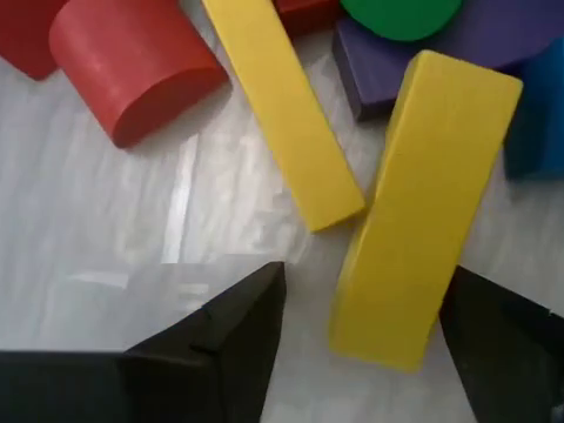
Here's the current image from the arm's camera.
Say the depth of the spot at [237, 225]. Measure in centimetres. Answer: 11.4 cm
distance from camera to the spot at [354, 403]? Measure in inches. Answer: 4.3 in
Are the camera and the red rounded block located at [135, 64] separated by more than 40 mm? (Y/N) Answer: Y
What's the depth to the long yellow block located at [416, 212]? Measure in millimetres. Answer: 83 mm
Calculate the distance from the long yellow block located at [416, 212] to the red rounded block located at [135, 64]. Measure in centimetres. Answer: 7.5 cm
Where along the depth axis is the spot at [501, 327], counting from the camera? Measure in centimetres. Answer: 6.7 cm
